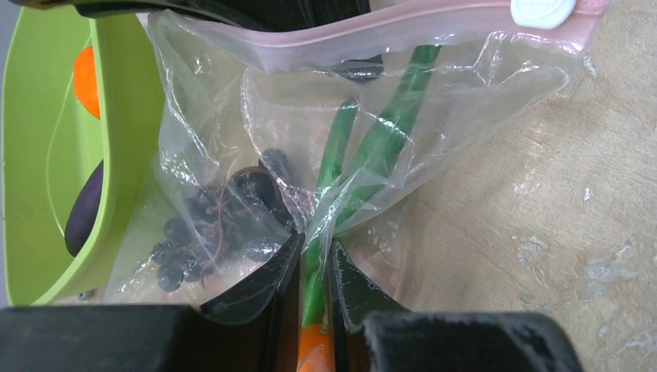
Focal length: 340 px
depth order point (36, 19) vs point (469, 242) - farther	point (36, 19)
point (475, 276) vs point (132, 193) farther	point (132, 193)
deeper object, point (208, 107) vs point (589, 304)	point (208, 107)
